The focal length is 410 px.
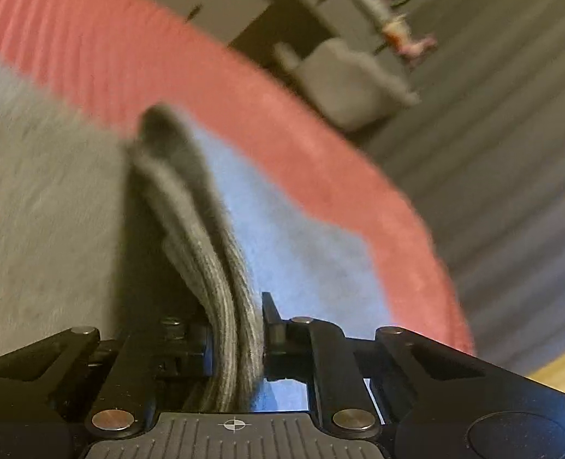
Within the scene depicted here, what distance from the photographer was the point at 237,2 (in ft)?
4.151

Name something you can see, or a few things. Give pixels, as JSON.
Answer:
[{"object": "pants", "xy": [226, 279]}]

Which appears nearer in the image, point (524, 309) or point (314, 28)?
point (524, 309)

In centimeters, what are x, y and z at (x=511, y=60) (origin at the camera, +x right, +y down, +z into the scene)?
(99.1, -68.7, 140.6)

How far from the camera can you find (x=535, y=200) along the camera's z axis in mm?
1225

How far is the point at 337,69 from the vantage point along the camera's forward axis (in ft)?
4.576

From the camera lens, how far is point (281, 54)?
1.490m

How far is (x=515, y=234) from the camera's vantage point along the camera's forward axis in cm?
125.0

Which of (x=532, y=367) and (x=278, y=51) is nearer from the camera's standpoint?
(x=532, y=367)

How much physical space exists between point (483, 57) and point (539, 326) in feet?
3.702

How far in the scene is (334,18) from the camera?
142.5 centimetres

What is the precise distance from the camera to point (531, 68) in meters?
1.334

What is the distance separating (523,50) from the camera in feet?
4.497

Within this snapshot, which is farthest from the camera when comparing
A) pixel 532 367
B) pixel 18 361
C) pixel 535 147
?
pixel 535 147

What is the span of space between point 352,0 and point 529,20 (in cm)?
83.1

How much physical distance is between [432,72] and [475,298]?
3.327 ft

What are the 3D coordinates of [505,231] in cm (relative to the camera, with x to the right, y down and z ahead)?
(78.8, 1.5, 127.5)

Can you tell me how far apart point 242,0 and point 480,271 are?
49.77 inches
